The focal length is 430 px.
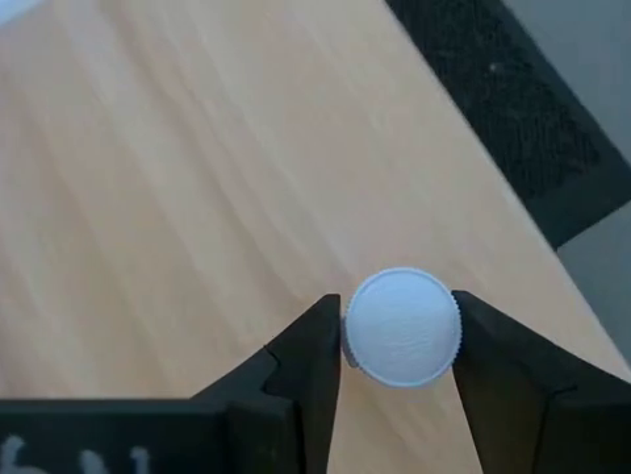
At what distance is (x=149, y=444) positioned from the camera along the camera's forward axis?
3.8 centimetres

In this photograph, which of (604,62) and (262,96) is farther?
(604,62)

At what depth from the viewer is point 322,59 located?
0.180 m

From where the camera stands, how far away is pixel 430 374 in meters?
0.084

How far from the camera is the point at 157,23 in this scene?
192 mm

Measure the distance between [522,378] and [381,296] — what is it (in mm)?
34

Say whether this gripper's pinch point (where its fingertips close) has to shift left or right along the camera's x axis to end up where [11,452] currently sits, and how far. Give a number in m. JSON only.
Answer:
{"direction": "left", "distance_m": 0.047}

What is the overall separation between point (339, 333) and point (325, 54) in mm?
129

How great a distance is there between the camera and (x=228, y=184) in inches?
6.93

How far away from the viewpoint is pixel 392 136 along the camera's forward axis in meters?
0.171

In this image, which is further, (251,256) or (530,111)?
(530,111)

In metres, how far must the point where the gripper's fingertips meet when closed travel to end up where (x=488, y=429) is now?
0.038

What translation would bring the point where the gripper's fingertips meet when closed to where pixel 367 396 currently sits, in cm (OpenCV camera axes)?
(-0.1, 4.0, 4.9)

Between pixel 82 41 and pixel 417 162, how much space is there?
0.509 ft

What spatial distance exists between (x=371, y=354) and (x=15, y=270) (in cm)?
16.4

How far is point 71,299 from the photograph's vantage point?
0.579 ft

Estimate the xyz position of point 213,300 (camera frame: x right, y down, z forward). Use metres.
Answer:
(-0.039, 0.025, 0.169)

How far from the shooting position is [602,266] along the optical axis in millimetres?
804

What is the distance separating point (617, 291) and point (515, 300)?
83.2 centimetres

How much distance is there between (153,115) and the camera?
7.28 inches

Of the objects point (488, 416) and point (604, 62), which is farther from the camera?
point (604, 62)

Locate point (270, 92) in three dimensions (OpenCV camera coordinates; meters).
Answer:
(-0.018, -0.060, 0.180)

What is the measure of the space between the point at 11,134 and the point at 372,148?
154mm

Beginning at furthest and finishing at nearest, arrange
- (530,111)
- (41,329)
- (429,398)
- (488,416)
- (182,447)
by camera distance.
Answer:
1. (530,111)
2. (41,329)
3. (429,398)
4. (488,416)
5. (182,447)

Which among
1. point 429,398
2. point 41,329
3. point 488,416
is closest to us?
point 488,416

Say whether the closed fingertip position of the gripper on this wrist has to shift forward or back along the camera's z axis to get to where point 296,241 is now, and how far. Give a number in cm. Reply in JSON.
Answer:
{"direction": "forward", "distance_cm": 6.1}

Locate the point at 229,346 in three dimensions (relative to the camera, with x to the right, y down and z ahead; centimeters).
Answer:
(-3.2, 4.2, 16.5)
